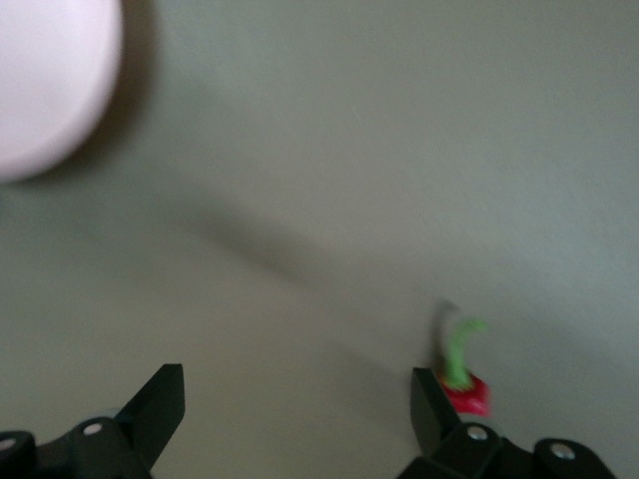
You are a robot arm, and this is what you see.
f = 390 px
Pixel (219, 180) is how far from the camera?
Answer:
Around 258 millimeters
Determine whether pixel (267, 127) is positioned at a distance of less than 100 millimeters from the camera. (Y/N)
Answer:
N
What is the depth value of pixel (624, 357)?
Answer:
Around 270 millimeters
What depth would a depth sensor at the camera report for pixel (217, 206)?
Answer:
Around 262 millimeters
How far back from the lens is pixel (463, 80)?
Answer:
Around 238 millimeters
